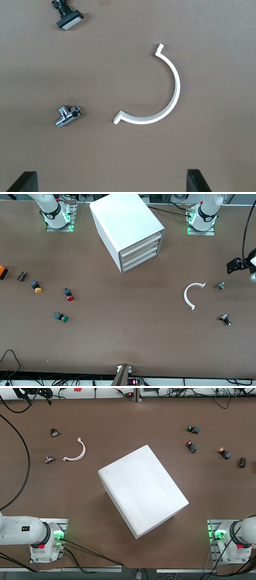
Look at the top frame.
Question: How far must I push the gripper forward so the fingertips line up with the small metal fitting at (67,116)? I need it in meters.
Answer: 0.372

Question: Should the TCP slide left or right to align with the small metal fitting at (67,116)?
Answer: left

